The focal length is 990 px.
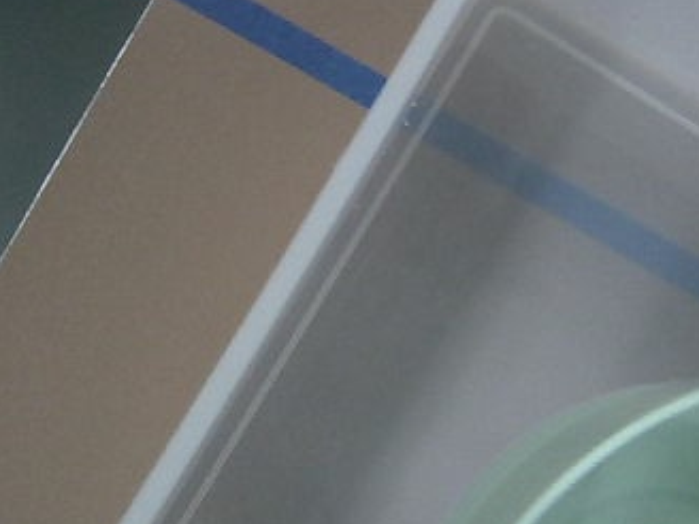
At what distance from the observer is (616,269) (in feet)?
0.884

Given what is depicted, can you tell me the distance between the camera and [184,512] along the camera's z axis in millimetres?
261

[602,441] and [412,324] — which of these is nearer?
[602,441]

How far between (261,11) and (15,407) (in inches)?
4.81

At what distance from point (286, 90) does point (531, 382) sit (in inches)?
4.02

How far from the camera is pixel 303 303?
0.859ft

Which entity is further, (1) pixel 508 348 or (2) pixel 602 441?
(1) pixel 508 348

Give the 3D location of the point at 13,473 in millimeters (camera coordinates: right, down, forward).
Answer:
(-87, 55, 258)

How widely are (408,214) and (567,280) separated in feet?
0.154

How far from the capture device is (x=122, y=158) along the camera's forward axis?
25.9 centimetres

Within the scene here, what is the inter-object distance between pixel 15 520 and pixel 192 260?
0.081 meters

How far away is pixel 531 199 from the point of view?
10.52 inches

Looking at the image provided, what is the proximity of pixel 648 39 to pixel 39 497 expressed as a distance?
199 millimetres

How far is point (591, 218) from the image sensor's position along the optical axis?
0.881 ft

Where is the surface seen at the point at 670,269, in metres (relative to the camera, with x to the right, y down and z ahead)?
(0.087, 0.002, 0.271)

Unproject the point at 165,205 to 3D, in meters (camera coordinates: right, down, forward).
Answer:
(-0.049, -0.015, 0.260)

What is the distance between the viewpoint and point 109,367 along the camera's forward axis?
0.260m

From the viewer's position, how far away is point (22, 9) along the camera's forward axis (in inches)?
41.15

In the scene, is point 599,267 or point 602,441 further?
point 599,267

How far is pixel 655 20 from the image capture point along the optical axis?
0.807 feet
